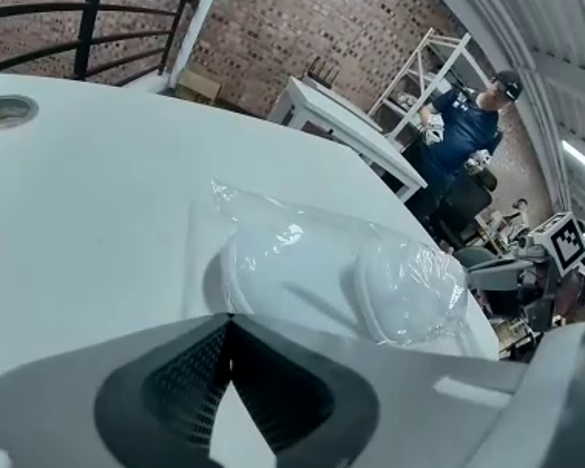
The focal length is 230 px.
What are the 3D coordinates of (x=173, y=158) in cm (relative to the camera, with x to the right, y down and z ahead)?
(-11.0, -7.1, 19.1)

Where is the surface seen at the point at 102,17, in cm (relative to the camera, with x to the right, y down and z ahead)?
(-174.0, -214.7, 118.7)

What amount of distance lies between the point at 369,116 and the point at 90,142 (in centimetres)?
283.7

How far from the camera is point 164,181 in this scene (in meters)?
0.168

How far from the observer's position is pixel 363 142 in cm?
99.7

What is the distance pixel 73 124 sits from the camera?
0.132 metres

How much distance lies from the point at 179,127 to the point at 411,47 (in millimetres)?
2934

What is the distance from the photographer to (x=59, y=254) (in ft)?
0.289

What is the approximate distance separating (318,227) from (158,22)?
2.632 meters

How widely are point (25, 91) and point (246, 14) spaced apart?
240.6 centimetres

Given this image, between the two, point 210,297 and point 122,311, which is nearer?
point 122,311

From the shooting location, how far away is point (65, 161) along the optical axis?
114 mm

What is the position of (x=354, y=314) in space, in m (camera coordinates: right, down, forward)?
(0.055, 0.070, 0.207)

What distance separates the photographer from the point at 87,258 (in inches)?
3.89

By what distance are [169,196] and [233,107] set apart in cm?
252.4

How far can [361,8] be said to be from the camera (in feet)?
5.555

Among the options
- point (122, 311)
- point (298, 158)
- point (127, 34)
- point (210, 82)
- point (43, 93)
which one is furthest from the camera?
point (210, 82)

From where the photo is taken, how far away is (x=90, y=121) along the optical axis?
14.7cm

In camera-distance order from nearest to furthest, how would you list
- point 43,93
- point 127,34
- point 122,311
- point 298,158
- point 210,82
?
point 122,311
point 43,93
point 298,158
point 127,34
point 210,82

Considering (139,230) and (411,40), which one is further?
(411,40)

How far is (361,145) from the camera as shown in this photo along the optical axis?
1014 mm

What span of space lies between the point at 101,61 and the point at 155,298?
2.957 meters

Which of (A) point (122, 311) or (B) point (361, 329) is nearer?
(A) point (122, 311)
